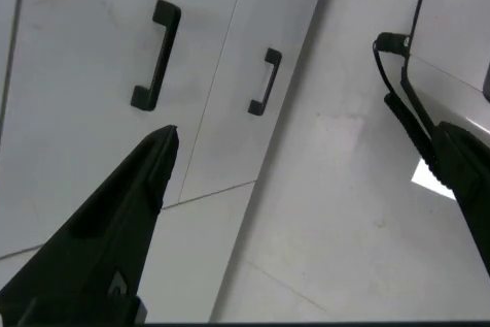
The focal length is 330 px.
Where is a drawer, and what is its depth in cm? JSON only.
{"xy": [90, 38], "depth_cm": 25.7}
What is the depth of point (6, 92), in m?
0.225
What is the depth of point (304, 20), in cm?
50.0
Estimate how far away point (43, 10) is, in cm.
22.5
